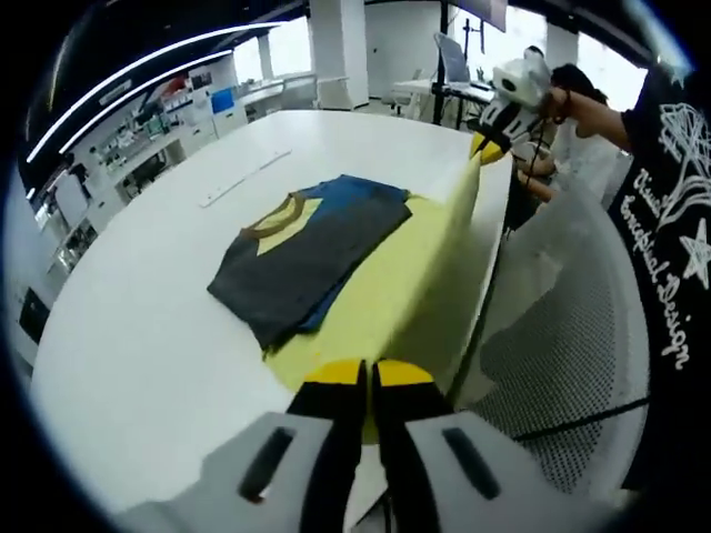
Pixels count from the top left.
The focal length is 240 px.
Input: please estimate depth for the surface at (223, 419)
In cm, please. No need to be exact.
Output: Approximately 18 cm.
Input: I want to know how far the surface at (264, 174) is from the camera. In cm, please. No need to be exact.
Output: Approximately 52 cm.
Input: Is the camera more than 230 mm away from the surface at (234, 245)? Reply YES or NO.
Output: YES.
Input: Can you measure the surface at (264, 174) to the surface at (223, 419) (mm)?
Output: Approximately 526 mm.
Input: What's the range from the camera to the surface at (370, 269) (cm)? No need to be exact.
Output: Approximately 31 cm.
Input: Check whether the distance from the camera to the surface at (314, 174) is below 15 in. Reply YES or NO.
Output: NO.
